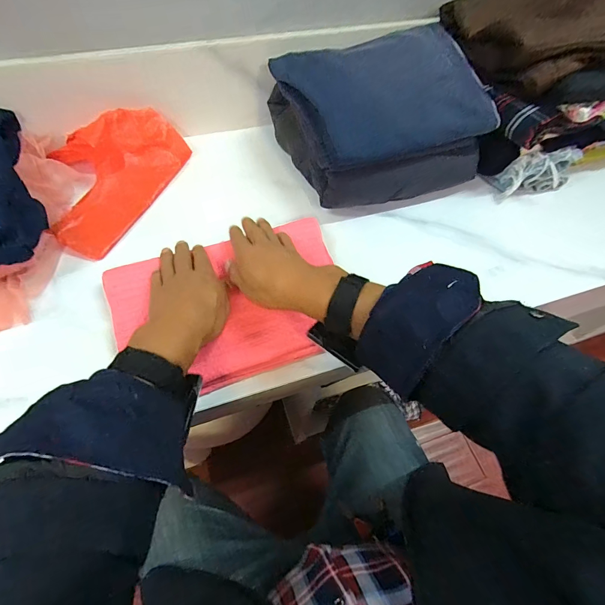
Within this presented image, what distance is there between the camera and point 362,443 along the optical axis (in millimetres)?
616

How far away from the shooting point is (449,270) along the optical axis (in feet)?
0.964

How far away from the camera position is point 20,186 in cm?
47.1

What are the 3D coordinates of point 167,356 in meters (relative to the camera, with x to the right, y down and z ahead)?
(-0.118, 0.048, 0.306)

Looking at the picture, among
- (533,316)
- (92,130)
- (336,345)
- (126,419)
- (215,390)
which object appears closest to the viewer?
(126,419)

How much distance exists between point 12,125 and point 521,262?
0.803 m

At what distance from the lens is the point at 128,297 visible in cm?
44.3

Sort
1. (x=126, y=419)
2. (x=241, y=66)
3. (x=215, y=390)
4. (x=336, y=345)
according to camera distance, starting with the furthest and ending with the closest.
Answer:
1. (x=241, y=66)
2. (x=215, y=390)
3. (x=336, y=345)
4. (x=126, y=419)

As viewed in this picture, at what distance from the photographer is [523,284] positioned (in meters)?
0.546

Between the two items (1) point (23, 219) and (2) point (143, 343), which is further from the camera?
(1) point (23, 219)

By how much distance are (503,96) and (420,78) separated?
133 millimetres

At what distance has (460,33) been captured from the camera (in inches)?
21.94

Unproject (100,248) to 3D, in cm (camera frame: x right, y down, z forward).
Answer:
(-29.0, -7.8, 50.1)

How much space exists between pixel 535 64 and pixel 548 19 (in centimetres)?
6.0

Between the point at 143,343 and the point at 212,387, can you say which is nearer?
the point at 143,343

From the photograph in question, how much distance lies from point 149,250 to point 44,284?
14.0 centimetres

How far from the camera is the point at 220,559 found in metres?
0.518

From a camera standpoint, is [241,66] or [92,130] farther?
[241,66]

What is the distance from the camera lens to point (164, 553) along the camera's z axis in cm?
53.5

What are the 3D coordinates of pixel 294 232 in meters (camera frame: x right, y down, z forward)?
(-0.011, -0.099, 0.493)

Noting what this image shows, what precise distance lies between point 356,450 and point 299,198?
1.452 feet

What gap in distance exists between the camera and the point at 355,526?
51.0 cm

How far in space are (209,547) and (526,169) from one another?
0.781 metres
